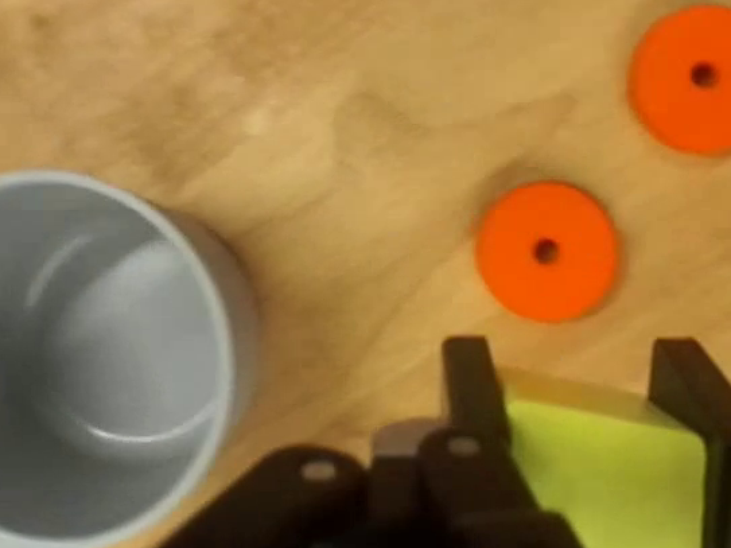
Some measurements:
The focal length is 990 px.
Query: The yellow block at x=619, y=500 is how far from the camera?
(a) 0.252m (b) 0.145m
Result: b
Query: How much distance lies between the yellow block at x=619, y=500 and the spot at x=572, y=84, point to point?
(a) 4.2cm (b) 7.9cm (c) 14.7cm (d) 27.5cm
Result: c
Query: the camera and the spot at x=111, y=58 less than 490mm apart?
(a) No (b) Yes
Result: b
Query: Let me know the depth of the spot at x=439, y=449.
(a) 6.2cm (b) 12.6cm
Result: b
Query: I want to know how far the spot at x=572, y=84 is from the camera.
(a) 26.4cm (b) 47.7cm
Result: a
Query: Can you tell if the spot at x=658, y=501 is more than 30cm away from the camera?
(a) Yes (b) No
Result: b
